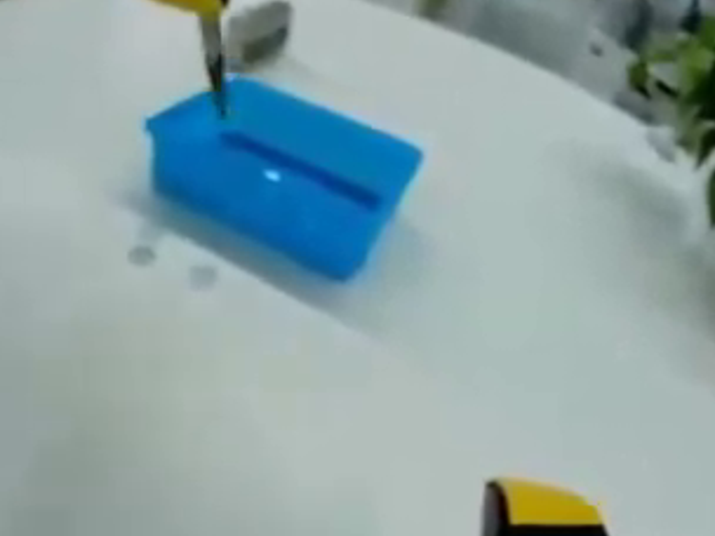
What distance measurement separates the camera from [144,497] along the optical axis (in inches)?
7.07

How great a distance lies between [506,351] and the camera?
311 mm

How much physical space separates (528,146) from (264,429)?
1.627 feet

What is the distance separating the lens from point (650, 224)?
1.780ft

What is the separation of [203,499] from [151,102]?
0.372m

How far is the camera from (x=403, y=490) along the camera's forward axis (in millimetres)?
221

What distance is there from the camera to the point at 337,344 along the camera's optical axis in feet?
0.905

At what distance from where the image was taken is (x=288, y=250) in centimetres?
31.2

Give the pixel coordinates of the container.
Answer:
(283,179)

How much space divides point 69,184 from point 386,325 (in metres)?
0.239

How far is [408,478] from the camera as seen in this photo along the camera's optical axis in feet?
0.743

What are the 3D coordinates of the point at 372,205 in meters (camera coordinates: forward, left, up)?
(0.379, -0.012, 0.047)

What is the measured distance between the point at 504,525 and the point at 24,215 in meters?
0.321

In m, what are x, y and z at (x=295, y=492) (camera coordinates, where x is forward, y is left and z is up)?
(0.205, 0.023, -0.100)

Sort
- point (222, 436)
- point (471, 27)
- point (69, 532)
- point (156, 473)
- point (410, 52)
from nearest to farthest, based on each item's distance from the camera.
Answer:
point (69, 532) → point (156, 473) → point (222, 436) → point (410, 52) → point (471, 27)

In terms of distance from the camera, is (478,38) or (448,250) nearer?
(448,250)

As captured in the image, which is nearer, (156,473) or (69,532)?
(69,532)

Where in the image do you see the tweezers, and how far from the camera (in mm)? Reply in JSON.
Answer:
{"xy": [212, 64], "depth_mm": 249}

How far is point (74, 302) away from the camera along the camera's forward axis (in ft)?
0.780
